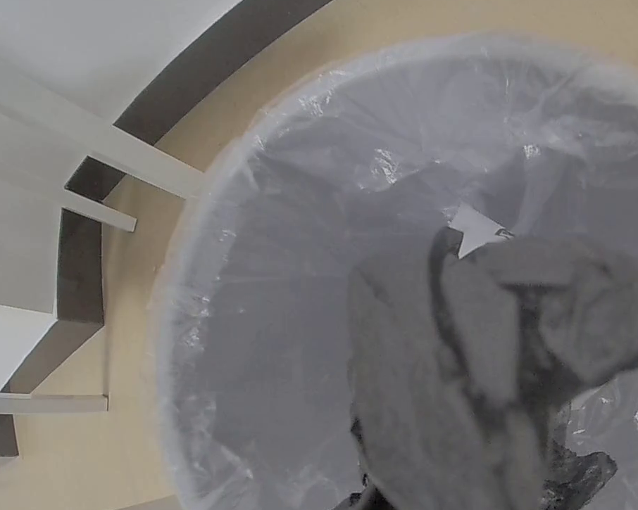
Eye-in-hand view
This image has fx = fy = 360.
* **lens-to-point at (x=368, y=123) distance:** 14.8 cm
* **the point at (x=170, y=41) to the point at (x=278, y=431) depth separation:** 38.5 cm
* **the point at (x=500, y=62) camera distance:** 10.3 cm
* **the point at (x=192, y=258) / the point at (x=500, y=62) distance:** 14.6 cm
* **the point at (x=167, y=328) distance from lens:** 16.3 cm
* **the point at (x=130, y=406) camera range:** 59.7 cm
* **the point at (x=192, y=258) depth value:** 16.5 cm
